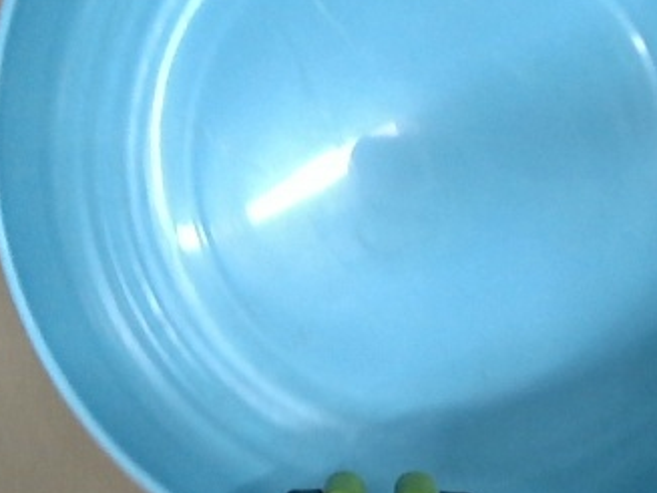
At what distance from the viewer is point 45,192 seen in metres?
0.196

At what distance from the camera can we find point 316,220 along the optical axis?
0.197 meters

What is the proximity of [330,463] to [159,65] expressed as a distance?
108 mm

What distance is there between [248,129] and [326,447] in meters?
0.082

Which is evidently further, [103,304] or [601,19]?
[103,304]

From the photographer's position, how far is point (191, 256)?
0.664 ft

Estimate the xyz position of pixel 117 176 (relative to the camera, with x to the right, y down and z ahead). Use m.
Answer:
(-0.051, -0.017, 0.201)

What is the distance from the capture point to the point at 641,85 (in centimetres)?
17.7

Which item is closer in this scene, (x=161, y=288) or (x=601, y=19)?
(x=601, y=19)

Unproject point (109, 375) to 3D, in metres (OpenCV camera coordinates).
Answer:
(-0.053, 0.032, 0.197)

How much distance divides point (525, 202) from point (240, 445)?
0.094 m

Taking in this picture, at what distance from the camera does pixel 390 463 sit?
0.641 ft

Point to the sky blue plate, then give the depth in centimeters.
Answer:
[441,166], 18.9 centimeters

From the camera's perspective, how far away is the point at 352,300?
0.197 metres

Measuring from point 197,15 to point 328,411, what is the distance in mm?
103

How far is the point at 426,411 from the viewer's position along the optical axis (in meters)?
0.194

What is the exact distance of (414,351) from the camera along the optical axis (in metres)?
0.195
